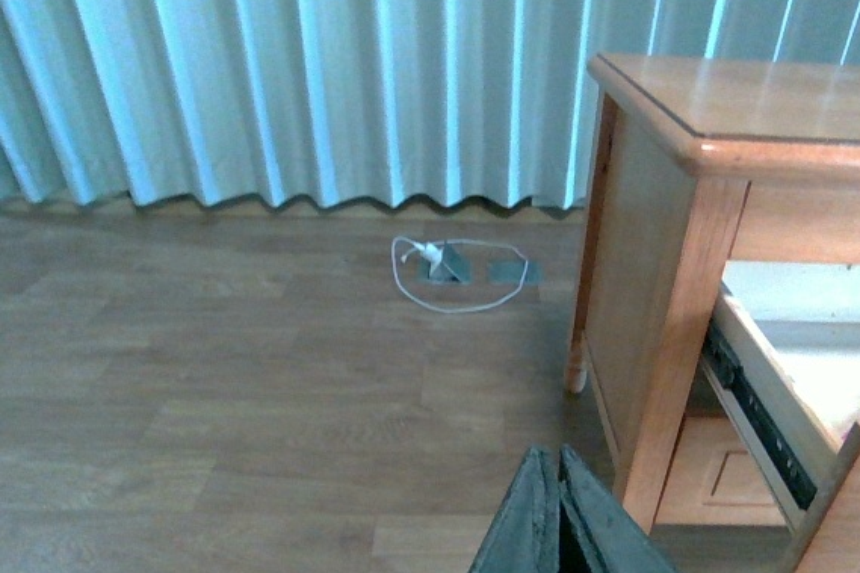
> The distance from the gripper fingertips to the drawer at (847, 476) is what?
Approximately 275 millimeters.
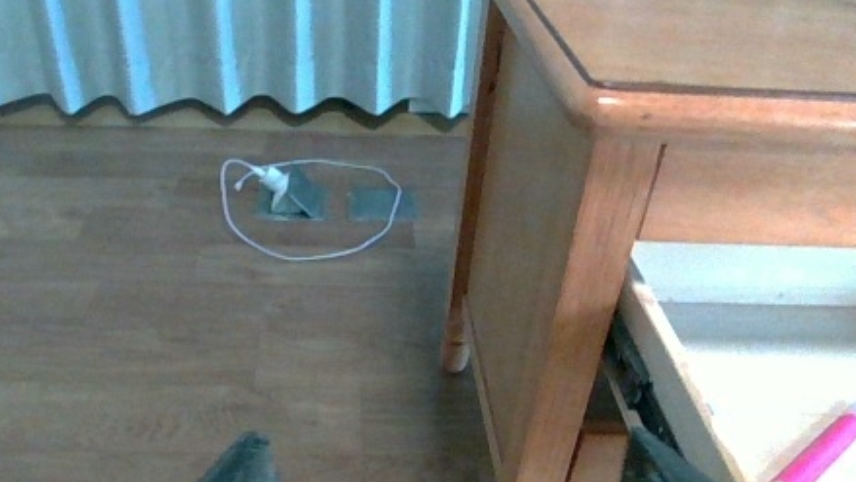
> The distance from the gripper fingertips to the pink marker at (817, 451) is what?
Approximately 439 millimeters.
